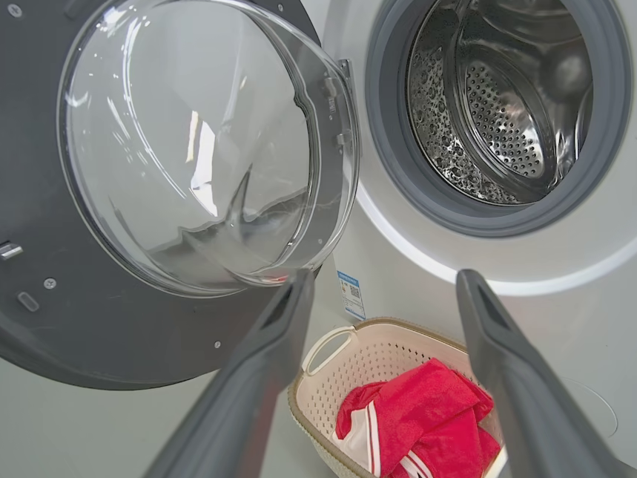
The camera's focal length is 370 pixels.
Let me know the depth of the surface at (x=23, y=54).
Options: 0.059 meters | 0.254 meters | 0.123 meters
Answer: 0.254 meters
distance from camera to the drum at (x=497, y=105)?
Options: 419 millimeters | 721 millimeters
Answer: 419 millimeters
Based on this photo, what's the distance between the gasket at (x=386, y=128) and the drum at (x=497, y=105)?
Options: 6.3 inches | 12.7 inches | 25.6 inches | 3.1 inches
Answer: 6.3 inches
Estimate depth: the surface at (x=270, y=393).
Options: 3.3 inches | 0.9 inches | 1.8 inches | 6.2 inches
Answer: 3.3 inches
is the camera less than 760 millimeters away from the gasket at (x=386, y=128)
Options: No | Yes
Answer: Yes
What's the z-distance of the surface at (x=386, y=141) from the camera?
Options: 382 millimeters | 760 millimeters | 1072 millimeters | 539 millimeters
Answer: 539 millimeters
